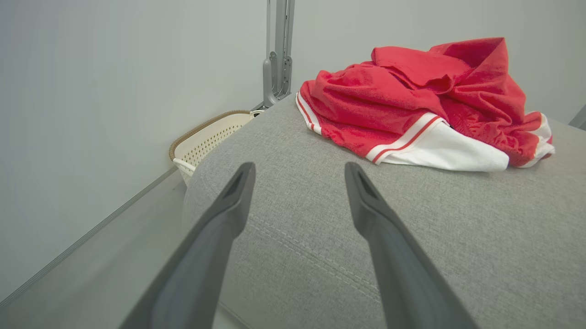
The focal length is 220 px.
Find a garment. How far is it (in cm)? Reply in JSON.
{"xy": [412, 100], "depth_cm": 23.4}
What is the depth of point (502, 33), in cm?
59.2
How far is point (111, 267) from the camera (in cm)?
46.3
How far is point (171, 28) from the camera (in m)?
0.476
